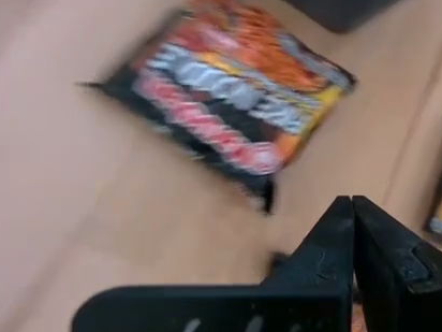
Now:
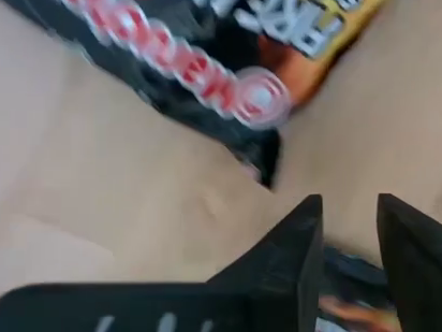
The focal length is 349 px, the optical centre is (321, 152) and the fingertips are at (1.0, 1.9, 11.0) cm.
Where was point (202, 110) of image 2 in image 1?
[230, 163]
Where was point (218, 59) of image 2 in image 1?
[244, 136]
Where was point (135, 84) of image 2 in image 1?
[190, 148]
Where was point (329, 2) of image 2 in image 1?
[304, 105]
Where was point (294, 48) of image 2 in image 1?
[284, 130]
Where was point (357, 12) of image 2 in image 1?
[319, 111]
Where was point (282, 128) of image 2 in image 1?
[276, 177]
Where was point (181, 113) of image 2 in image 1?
[217, 165]
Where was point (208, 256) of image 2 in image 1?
[221, 263]
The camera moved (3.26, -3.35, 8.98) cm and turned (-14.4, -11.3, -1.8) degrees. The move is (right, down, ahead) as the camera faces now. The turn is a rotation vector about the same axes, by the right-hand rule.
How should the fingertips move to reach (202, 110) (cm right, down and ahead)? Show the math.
Same point in image 1: (230, 163)
Lens distortion: small
Without the rotation = (230, 163) rotated by (14.4, 11.3, 1.8) degrees = (301, 73)
Parallax in x = 301 - 202 = 99 px
Pixels from centre = 301 - 321 = -20 px
Depth = (focal length * move right - pixels from centre * move ahead) / parallax = (349 * 3.26 - (-20) * 8.98) / 99 = (1137.74 - (-179.6)) / 99 = 1317.34 / 99 = 13.3 cm
Right of the camera = (x - centre x) * depth / focal length = (202 - 321) * 13.3 / 349 = -4.5 cm
Down from the camera = (y - centre y) * depth / focal length = (110 - 152) * 13.3 / 349 = -1.6 cm
Offset = (right, down, depth) - fingertips = (-4.5, -1.6, 13.3) - (1.0, 1.9, 11.0) = (-5.5, -3.5, 2.3) cm
Between the fingers? no
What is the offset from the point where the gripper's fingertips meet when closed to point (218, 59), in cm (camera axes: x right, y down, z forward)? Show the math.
Same point in image 1: (244, 136)
Lens distortion: small
Without the rotation = (244, 136) rotated by (14.4, 11.3, 1.8) degrees = (315, 45)
Parallax in x = 315 - 218 = 97 px
Pixels from centre = 315 - 321 = -6 px
Depth = (focal length * move right - pixels from centre * move ahead) / parallax = (349 * 3.26 - (-6) * 8.98) / 97 = (1137.74 - (-53.88)) / 97 = 1191.62 / 97 = 12.3 cm
Right of the camera = (x - centre x) * depth / focal length = (218 - 321) * 12.3 / 349 = -3.6 cm
Down from the camera = (y - centre y) * depth / focal length = (59 - 152) * 12.3 / 349 = -3.3 cm
Offset = (right, down, depth) - fingertips = (-3.6, -3.3, 12.3) - (1.0, 1.9, 11.0) = (-4.6, -5.2, 1.3) cm
Between the fingers? no
